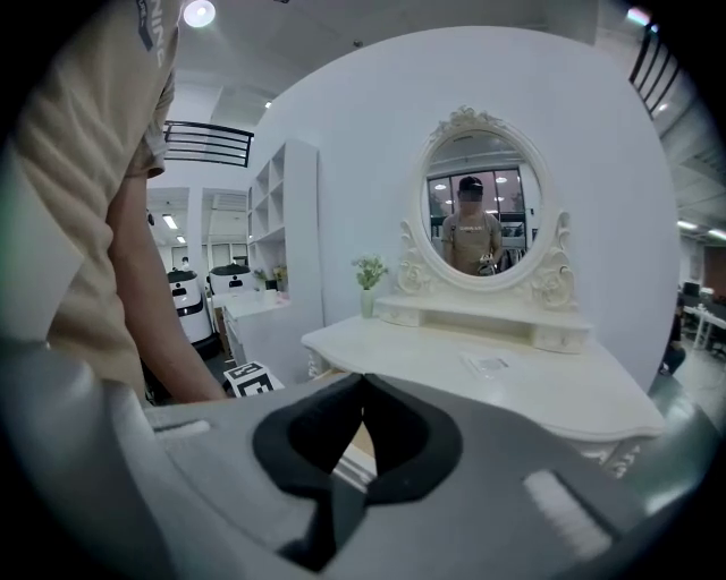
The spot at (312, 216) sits 115.7 centimeters from the camera.
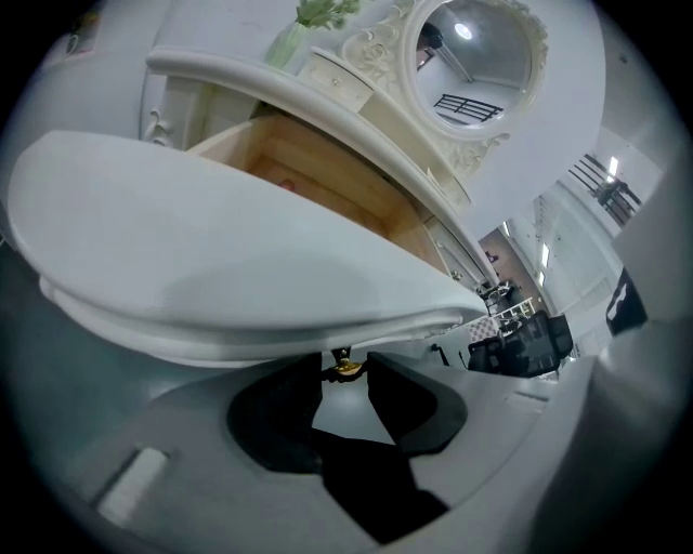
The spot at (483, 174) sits 56.5 centimeters from the camera.
